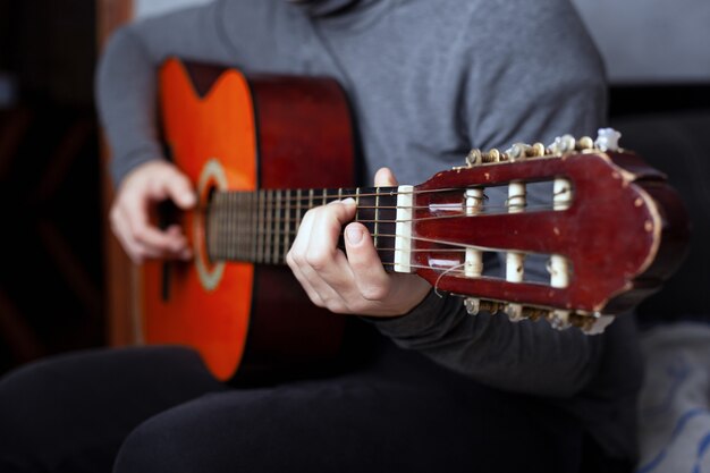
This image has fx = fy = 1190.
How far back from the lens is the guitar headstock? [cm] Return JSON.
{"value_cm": 60.4}
